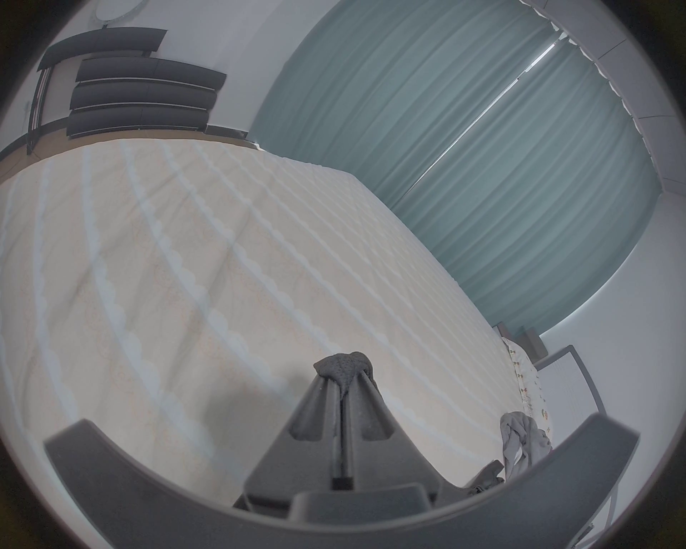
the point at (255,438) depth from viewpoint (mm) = 109
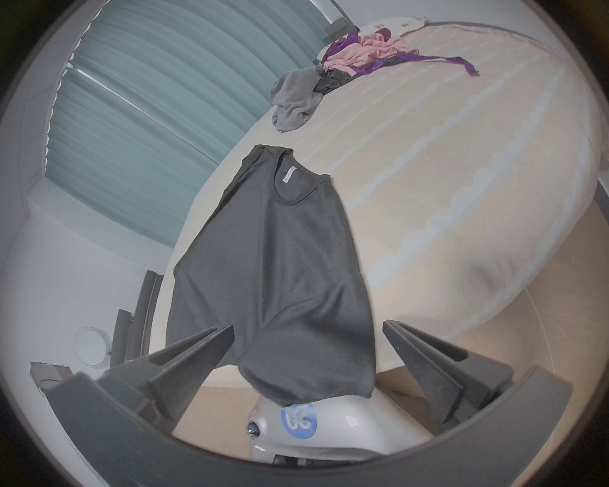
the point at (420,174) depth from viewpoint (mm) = 126
